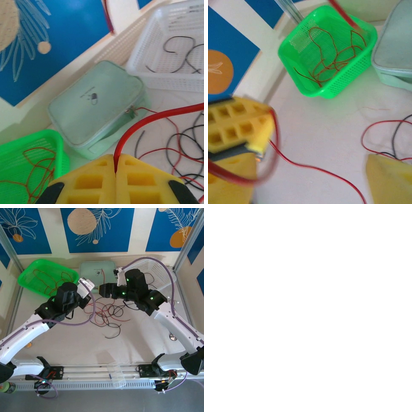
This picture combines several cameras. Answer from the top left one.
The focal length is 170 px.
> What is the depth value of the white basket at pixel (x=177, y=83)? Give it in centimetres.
42.3 centimetres
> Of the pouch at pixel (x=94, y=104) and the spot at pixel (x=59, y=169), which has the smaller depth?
The spot at pixel (x=59, y=169)
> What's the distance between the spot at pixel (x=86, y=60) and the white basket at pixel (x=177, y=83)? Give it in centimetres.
31.5 centimetres
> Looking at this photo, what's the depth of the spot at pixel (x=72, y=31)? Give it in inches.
20.3 inches
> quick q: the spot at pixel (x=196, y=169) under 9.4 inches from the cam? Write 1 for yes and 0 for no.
0
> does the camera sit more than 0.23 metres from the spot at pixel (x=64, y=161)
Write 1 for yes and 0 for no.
1
